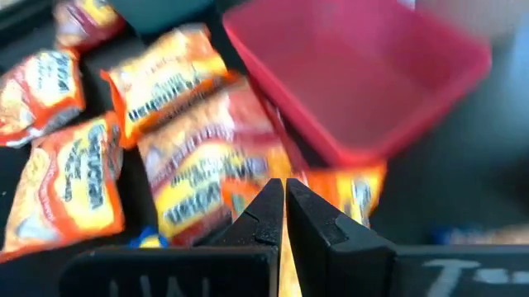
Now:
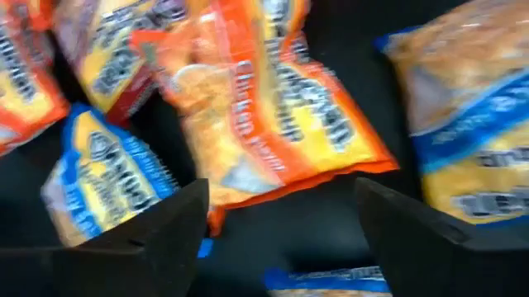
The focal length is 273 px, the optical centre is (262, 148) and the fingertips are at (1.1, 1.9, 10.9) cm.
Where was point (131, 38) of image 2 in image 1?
[220, 185]
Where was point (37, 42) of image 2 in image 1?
[115, 157]
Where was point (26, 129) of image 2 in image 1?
[76, 235]
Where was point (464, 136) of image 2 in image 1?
out of view
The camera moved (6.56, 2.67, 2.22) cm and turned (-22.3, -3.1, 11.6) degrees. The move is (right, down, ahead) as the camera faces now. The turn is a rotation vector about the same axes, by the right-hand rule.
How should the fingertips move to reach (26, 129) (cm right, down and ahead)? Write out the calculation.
Same point in image 1: (76, 235)
Lens distortion: small
With the camera's turn undone = (76, 235) rotated by (22.3, 3.1, -11.6) degrees = (117, 156)
Disparity in x = 117 - 26 = 91 px
Pixels from centre = 117 - 262 = -145 px
Depth = (focal length * move right - pixels from centre * move ahead) / disparity = (273 * 6.56 - (-145) * 2.22) / 91 = (1790.88 - (-321.9)) / 91 = 2112.78 / 91 = 23.2 cm
Right of the camera ~ -20.4 cm
Down from the camera ~ -1.7 cm
Offset = (right, down, depth) - fingertips = (-20.4, -1.7, 23.2) - (1.1, 1.9, 10.9) = (-21.5, -3.6, 12.3) cm
Is that point where the fingertips would close? no
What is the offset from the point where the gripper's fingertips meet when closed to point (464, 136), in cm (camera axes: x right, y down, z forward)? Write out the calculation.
Same point in image 1: out of view, so can't triangulate
Depth ~ 12.9 cm
Right of the camera ~ 9.7 cm
Down from the camera ~ -0.6 cm
Offset = (right, down, depth) - fingertips = (9.7, -0.6, 12.9) - (1.1, 1.9, 10.9) = (8.6, -2.5, 2.0) cm
Is that point where the fingertips would close? no
